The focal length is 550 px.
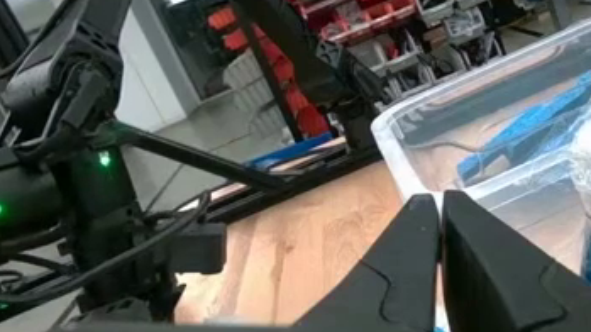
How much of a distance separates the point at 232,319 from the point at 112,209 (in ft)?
0.570

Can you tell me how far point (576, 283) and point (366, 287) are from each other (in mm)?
26

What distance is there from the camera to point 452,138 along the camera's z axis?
39.4 cm

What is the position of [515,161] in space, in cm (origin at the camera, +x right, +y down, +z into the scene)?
(16.2, -0.2, 38.5)

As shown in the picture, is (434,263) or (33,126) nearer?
(434,263)

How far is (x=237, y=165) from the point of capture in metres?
0.787

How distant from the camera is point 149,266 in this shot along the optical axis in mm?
450

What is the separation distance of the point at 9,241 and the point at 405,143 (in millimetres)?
267

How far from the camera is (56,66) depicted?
415 mm

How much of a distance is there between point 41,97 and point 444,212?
0.386 meters

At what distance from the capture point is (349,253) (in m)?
0.552

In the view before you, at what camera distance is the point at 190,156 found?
2.560ft

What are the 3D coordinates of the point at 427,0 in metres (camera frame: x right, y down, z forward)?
(0.554, -0.691, 2.204)

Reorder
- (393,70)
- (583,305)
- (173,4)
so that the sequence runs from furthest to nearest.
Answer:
(173,4) → (393,70) → (583,305)

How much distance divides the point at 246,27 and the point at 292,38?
1989mm

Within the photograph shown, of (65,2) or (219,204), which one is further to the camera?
(219,204)

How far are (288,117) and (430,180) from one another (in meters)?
2.308

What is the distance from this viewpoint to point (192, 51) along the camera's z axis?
4720 mm

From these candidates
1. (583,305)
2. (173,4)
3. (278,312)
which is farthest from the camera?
(173,4)

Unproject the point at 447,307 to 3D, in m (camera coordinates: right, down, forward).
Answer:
(0.026, 0.024, 0.093)

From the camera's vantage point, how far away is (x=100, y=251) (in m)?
0.435

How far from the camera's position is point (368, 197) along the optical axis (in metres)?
0.652

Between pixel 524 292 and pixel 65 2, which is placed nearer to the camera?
pixel 524 292
